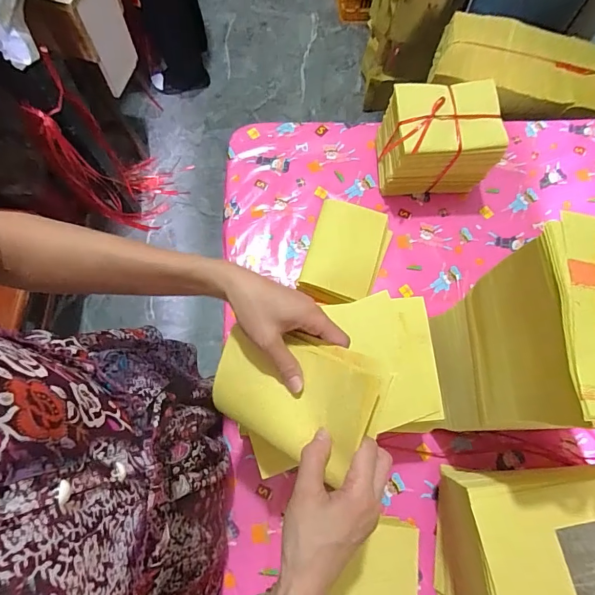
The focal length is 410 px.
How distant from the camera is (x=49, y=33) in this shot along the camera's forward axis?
1067 millimetres

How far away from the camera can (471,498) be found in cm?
43.7

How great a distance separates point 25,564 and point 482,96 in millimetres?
712

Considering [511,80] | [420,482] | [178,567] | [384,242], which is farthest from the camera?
[511,80]

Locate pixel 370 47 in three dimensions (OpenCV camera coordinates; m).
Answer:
(0.274, -0.941, 1.528)

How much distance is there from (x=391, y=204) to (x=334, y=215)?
0.380 feet

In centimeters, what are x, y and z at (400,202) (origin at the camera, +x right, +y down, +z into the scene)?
(18.0, -16.7, 71.1)

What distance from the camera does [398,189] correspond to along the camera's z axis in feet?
2.301

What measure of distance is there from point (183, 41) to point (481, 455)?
2.044 m

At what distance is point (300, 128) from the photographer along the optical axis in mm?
743

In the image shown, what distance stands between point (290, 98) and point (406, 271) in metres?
1.241

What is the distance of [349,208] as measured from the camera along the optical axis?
0.667 meters

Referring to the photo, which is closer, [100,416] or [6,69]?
[100,416]

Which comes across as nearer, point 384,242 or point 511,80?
point 384,242

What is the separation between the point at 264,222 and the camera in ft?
2.291

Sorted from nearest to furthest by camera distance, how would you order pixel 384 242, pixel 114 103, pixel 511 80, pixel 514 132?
pixel 384 242, pixel 514 132, pixel 511 80, pixel 114 103

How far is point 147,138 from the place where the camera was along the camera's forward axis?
160.2 centimetres

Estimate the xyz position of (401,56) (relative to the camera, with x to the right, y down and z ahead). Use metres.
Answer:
(0.353, -0.815, 1.375)

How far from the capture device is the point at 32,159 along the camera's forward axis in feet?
4.732

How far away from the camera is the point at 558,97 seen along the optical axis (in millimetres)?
993

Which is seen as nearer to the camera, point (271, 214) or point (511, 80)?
point (271, 214)

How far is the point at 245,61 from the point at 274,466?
1.655 metres

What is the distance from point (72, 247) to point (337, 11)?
1.784 m
